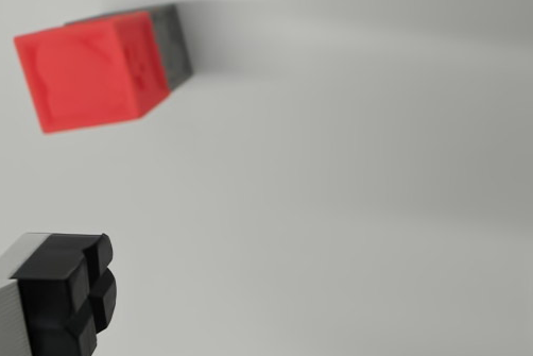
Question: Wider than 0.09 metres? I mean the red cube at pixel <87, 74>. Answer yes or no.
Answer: No.

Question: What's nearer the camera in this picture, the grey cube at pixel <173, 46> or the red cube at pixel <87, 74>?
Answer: The red cube.

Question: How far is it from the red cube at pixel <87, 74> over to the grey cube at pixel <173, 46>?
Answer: Roughly 8.5 centimetres.

